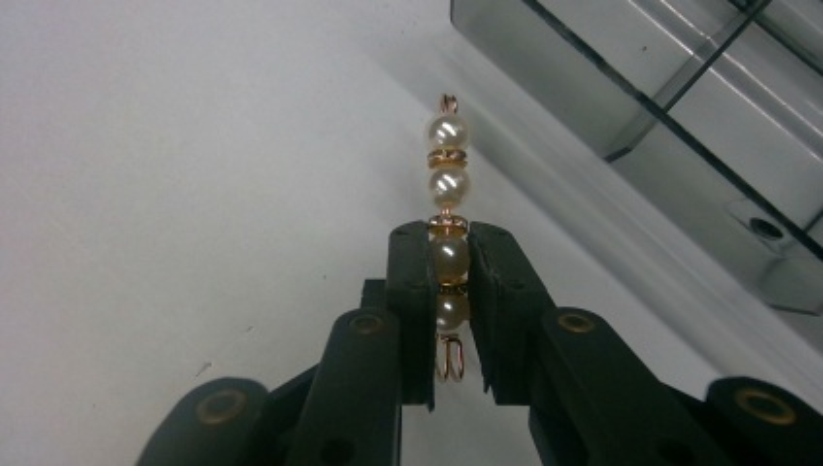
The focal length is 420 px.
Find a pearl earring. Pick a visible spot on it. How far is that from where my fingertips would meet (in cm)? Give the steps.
Where the fingertips would meet: at (444, 257), depth: about 11.2 cm
Pearl earring: at (447, 131), depth: about 9.9 cm
Forward = object depth - fingertip depth = 9.9 - 11.2 = -1.3 cm
Right of the fingertips: about 0.0 cm
Down from the fingertips: about -3.0 cm
Straight-line distance = sqrt(forward^2 + right^2 + down^2) = sqrt((-1.3)^2 + 0.0^2 + (-3.0)^2) = 3.3 cm
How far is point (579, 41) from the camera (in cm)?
8.7
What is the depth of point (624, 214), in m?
0.128
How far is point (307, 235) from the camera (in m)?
0.133
